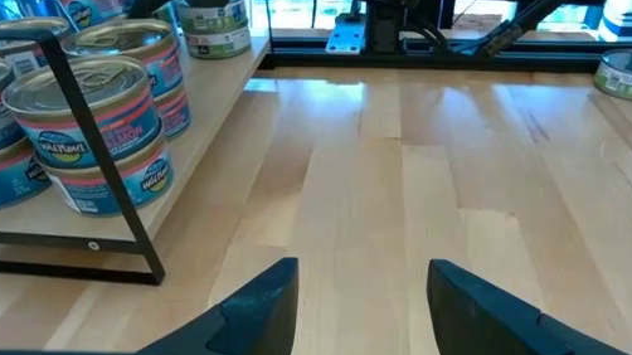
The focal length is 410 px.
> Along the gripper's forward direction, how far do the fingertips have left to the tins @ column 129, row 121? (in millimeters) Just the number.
166
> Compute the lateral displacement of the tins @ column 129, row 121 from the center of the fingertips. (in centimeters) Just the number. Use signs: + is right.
-13.8
